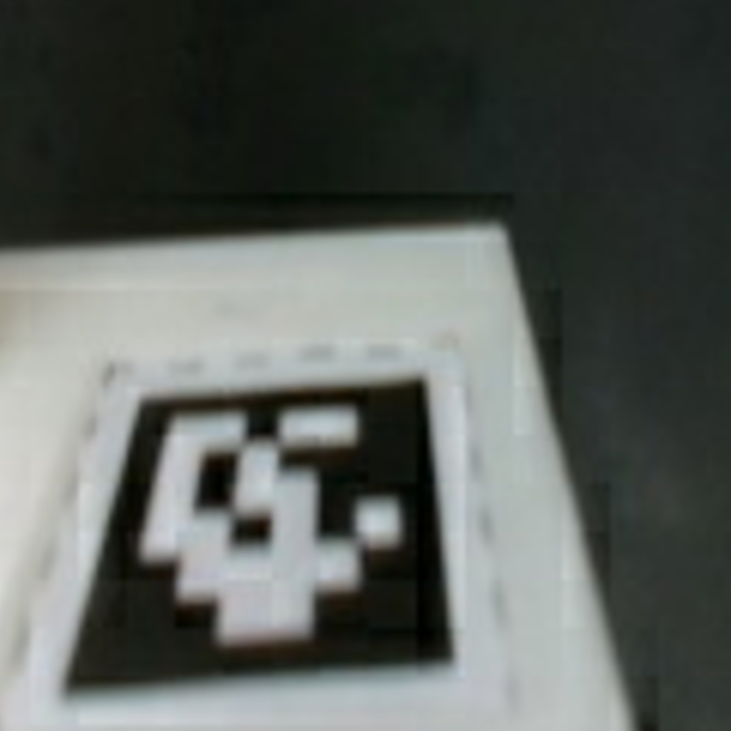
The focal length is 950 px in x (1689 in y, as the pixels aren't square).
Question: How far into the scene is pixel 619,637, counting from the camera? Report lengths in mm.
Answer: 155

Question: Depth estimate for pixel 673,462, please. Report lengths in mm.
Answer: 148

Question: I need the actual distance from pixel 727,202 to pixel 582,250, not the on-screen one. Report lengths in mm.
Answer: 21

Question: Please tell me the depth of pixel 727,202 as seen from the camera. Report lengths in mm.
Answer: 139

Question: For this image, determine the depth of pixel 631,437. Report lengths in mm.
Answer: 147

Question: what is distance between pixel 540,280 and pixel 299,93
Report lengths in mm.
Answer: 39

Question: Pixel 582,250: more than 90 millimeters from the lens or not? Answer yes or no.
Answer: Yes.

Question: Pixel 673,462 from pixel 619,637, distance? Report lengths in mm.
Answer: 19

